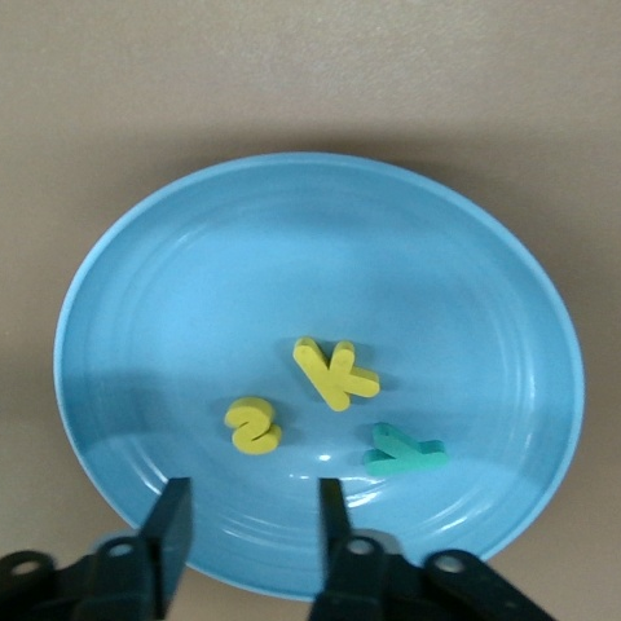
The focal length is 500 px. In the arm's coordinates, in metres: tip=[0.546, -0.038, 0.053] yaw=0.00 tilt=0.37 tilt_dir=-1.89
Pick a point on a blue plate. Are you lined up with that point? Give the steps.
Blue plate: pixel (264, 251)
Going straight down, the gripper lands at: (273, 417)
Offset right in the picture ≈ -0.002 m
Offset up in the picture ≈ 0.070 m
Picture right, in the arm's axes = (cos(yaw), sin(yaw)) = (cos(0.00), sin(0.00)) = (1.000, 0.000)
Picture up, in the arm's axes = (-sin(yaw), cos(yaw)) = (0.000, 1.000)
Move = offset right × picture right + offset up × picture up = -0.002 × (1.000, 0.000) + 0.070 × (0.000, 1.000) = (-0.002, 0.070) m
Goal = tip + move = (0.546, -0.038) + (-0.002, 0.070) = (0.544, 0.032) m
Distance to move = √((-0.002)² + 0.070²) = 0.070 m
Lined up (within 0.02 m)? 0.070 ≥ 0.02, so no
